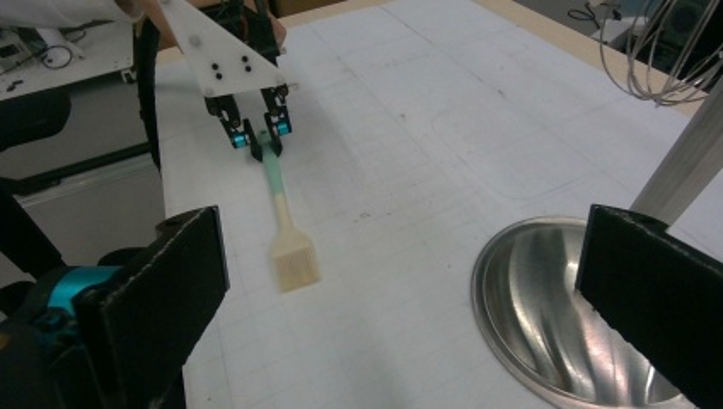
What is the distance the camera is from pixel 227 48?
29.1cm

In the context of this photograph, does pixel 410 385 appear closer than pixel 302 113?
Yes

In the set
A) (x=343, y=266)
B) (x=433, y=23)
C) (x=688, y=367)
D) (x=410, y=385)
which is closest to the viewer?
(x=688, y=367)

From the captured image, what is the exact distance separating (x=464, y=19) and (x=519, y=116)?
0.815 feet

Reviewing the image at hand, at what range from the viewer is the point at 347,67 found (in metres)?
0.491

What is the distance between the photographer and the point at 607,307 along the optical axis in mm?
84

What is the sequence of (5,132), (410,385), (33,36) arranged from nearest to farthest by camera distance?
(410,385) → (5,132) → (33,36)

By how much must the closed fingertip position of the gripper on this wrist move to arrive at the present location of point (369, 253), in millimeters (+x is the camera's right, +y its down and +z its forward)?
(-3, 33, 181)

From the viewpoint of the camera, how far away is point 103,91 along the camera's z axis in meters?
1.790

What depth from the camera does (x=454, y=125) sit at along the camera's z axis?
1.283 ft

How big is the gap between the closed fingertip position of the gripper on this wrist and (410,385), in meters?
0.156

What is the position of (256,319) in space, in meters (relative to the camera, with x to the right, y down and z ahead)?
(-0.075, 0.083, 0.264)

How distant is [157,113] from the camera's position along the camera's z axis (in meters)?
0.455

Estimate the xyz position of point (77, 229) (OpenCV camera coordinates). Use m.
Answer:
(-0.931, 0.085, 1.204)

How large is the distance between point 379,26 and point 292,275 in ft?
1.432

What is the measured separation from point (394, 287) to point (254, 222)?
137 mm

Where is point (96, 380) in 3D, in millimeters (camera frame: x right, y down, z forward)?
(-39, 26, 54)

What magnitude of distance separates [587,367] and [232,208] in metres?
0.293

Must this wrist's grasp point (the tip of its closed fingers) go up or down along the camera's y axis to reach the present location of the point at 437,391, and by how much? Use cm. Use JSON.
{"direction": "down", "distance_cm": 10.7}

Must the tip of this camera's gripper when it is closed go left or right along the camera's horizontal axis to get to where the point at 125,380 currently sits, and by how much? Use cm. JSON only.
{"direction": "left", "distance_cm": 4.4}

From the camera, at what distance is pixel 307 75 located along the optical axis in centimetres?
48.4

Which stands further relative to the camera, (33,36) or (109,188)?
(33,36)

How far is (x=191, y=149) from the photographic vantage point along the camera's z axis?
1.322 ft

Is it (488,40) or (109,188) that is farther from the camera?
(109,188)

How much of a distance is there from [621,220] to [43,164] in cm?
188.9

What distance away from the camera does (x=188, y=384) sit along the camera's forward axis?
23.7 cm

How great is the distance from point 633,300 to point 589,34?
212.9cm
